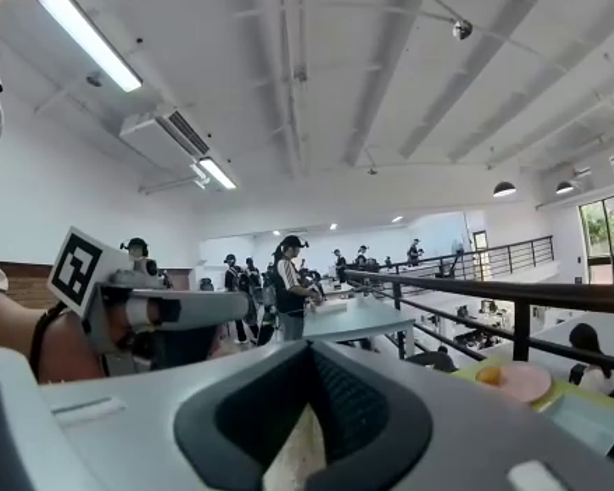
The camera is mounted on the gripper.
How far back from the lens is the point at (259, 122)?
306 cm
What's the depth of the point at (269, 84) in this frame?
233 cm
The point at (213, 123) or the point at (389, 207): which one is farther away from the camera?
The point at (389, 207)
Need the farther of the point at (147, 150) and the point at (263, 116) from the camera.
The point at (263, 116)
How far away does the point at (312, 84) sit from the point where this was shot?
250 cm
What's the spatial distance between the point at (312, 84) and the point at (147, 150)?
240 cm
